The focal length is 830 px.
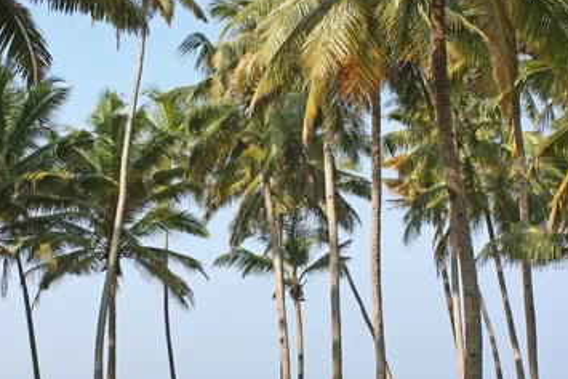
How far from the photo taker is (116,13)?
13.1m

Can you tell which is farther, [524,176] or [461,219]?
[524,176]

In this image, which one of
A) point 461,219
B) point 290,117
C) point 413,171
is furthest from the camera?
point 413,171

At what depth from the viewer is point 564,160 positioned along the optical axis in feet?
89.1

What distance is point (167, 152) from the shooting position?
27.2 m

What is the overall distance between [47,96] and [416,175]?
49.2 feet

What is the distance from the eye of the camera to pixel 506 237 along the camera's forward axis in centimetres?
2316

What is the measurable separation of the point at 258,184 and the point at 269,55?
17515mm

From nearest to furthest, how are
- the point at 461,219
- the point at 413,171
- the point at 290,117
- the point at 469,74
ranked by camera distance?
1. the point at 461,219
2. the point at 469,74
3. the point at 290,117
4. the point at 413,171

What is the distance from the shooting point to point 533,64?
1862cm

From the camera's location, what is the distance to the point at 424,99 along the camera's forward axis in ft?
57.0

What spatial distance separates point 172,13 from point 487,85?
1118 cm

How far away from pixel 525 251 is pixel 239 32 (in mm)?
10135

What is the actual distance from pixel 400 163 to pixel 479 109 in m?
3.54

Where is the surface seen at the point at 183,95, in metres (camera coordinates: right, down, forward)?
(-3.69, -3.45, 30.10)

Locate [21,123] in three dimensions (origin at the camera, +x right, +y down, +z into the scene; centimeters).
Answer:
(-767, -192, 2381)

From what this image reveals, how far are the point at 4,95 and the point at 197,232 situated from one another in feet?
30.3

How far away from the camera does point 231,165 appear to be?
2987cm

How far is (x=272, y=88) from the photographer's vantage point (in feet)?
49.5

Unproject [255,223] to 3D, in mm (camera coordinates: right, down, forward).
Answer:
(-1196, 1382, 34009)

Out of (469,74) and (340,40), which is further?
(469,74)

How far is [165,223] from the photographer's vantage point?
29.9 m

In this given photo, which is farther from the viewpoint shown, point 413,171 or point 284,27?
point 413,171
